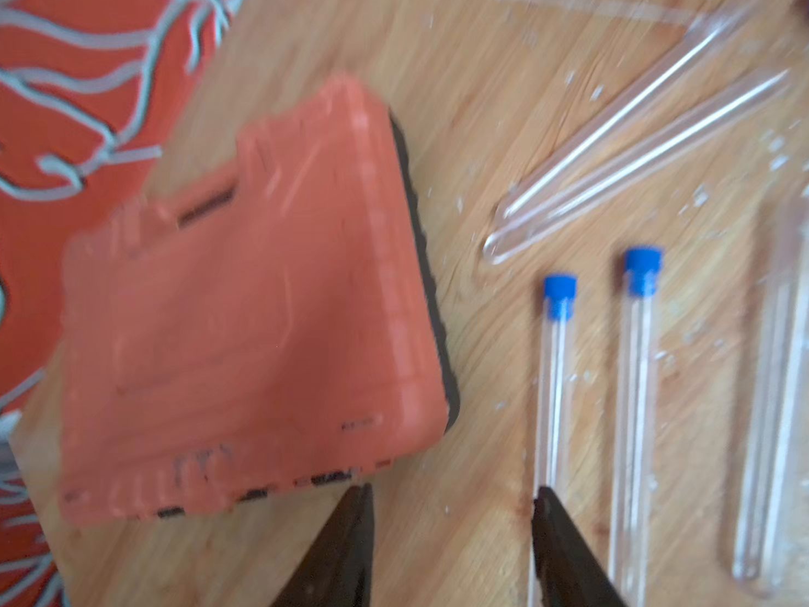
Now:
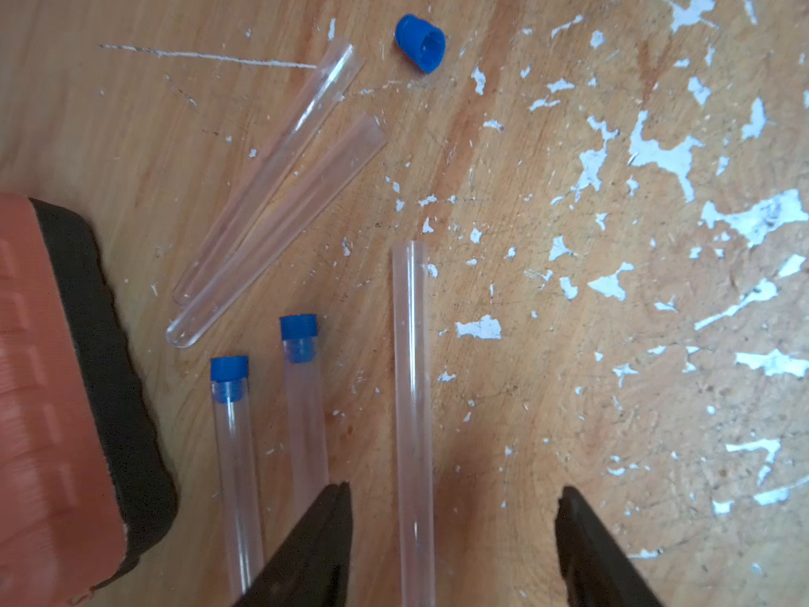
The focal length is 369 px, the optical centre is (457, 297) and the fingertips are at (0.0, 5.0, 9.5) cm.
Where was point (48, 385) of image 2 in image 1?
[403, 259]
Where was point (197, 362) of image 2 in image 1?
[498, 278]
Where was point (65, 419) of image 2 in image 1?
[413, 292]
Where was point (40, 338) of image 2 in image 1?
[397, 219]
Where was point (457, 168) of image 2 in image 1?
out of view
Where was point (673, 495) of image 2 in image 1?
out of view
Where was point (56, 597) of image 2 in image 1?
[417, 444]
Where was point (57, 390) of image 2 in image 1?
[407, 266]
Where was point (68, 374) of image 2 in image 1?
[411, 257]
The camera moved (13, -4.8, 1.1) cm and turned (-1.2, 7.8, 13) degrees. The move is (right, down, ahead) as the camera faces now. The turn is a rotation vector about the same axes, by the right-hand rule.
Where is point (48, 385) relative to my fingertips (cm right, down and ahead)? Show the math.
In image 1: (403, 259)
Lens distortion: small
Corrected for the turn = (403, 259) rotated by (1.2, -7.8, -13) degrees = (342, 269)
Shift in x = 342 - 48 = 294 px
Pixels from centre = 342 - 457 = -115 px
Depth = (focal length * move right - pixels from centre * move ahead) / shift = (369 * 13 - (-115) * 1.1) / 294 = (4797 - (-126.5)) / 294 = 4923.5 / 294 = 16.7 cm
Right of the camera ≈ -18.6 cm
Down from the camera ≈ 3.8 cm
From the fingertips = (right, down, depth) - fingertips = (-18.6, 3.8, 16.7) - (0.0, 5.0, 9.5) = (-18.6, -1.2, 7.2) cm
Between the fingers? no
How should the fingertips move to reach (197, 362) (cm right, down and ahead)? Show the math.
In image 1: (498, 278)
Lens distortion: small
Corrected for the turn = (498, 278) rotated by (1.2, -7.8, -13) degrees = (442, 267)
Shift in x = 442 - 197 = 245 px
Pixels from centre = 442 - 457 = -15 px
Depth = (focal length * move right - pixels from centre * move ahead) / shift = (369 * 13 - (-15) * 1.1) / 245 = (4797 - (-16.5)) / 245 = 4813.5 / 245 = 19.6 cm
Right of the camera ≈ -13.9 cm
Down from the camera ≈ 3.3 cm
From the fingertips = (right, down, depth) - fingertips = (-13.9, 3.3, 19.6) - (0.0, 5.0, 9.5) = (-13.9, -1.7, 10.1) cm
Between the fingers? no
